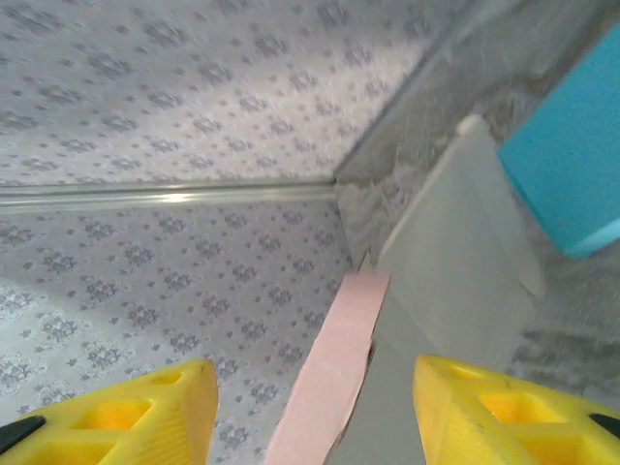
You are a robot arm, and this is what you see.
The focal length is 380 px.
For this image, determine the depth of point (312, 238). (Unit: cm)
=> Its depth is about 85.4cm.
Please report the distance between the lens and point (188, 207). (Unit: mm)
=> 785mm, roughly.
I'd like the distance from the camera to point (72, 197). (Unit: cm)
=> Around 69.9cm.
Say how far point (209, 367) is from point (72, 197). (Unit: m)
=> Around 0.747m, point to point.
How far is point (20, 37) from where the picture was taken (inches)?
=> Roughly 16.2in from the viewpoint.
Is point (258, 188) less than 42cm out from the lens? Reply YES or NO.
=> NO
